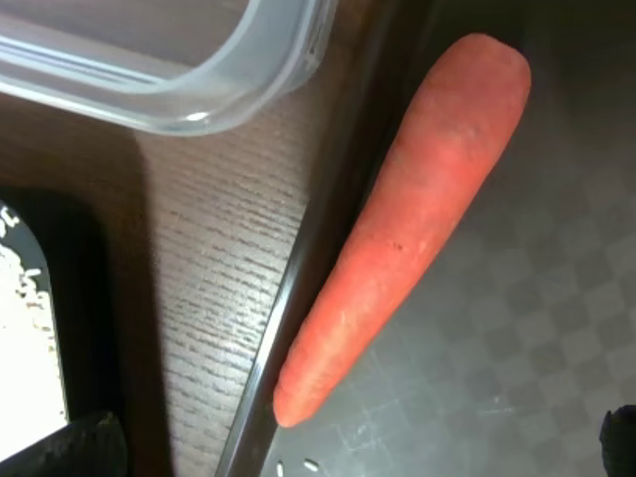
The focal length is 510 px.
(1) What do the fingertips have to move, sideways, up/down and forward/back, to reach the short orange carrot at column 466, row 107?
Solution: 2.8 centimeters right, 4.8 centimeters up, 6.8 centimeters forward
